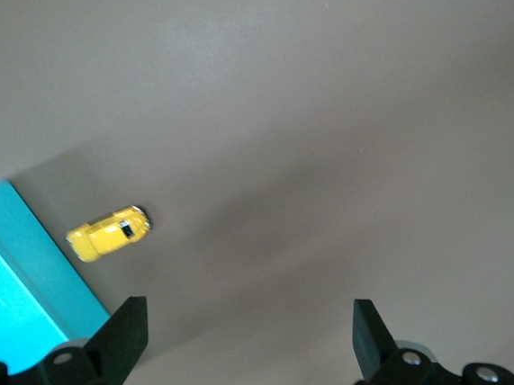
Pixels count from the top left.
the yellow beetle car physical width: 0.05 metres
camera depth of the yellow beetle car: 0.46 metres
the yellow beetle car estimated length: 0.11 metres
